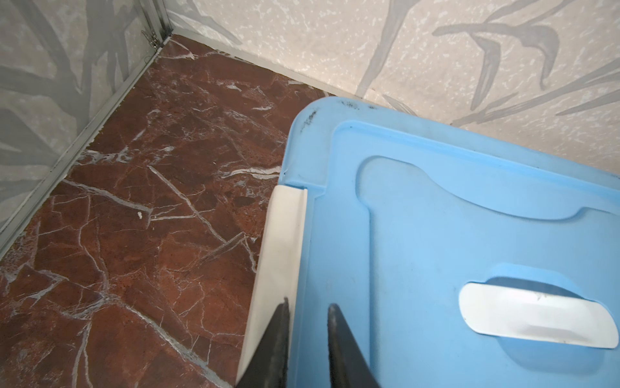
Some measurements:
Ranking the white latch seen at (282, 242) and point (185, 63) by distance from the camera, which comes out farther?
Point (185, 63).
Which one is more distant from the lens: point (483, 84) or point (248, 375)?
Point (483, 84).
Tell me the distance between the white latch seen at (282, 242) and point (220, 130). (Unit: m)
Roughly 0.276 meters.
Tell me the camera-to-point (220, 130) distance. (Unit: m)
Roughly 0.329 meters.
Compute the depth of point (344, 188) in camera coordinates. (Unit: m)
Roughly 0.130 meters.
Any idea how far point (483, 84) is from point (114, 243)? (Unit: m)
Roughly 0.585 meters.
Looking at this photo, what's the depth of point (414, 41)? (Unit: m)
Roughly 0.344 meters.
